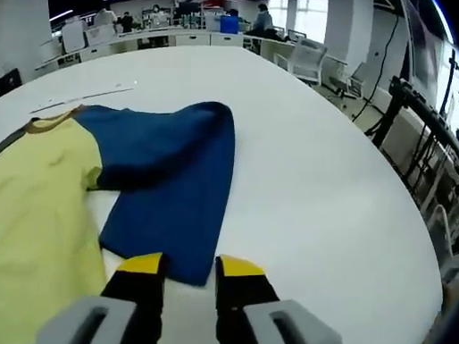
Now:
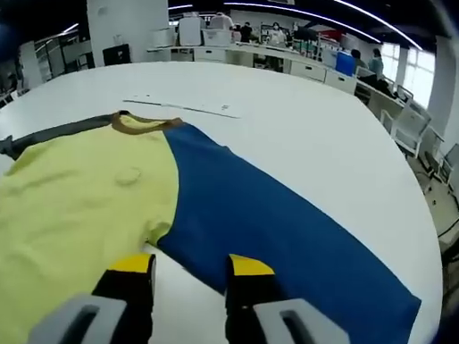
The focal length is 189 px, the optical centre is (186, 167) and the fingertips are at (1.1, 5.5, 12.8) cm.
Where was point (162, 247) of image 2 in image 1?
[101, 186]
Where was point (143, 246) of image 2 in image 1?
[86, 195]
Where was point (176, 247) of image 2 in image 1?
[111, 179]
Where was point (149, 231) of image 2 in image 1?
[86, 178]
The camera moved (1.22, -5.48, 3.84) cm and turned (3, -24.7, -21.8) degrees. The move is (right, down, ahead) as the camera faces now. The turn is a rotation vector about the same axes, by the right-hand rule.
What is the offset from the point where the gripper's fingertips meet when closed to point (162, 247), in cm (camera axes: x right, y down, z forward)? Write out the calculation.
Same point in image 1: (101, 186)
Lens distortion: too large to triangulate
Depth by eye ~ 14.4 cm
Right of the camera ~ -1.9 cm
Down from the camera ~ 6.6 cm
Offset = (right, down, depth) - fingertips = (-1.9, 6.6, 14.4) - (1.1, 5.5, 12.8) = (-3.0, 1.1, 1.6) cm
Between the fingers? no
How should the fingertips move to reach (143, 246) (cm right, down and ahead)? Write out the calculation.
Same point in image 1: (86, 195)
Lens distortion: too large to triangulate
Depth by eye ~ 14.6 cm
Right of the camera ~ -3.6 cm
Down from the camera ~ 6.6 cm
Offset = (right, down, depth) - fingertips = (-3.6, 6.6, 14.6) - (1.1, 5.5, 12.8) = (-4.7, 1.1, 1.8) cm
Between the fingers? no
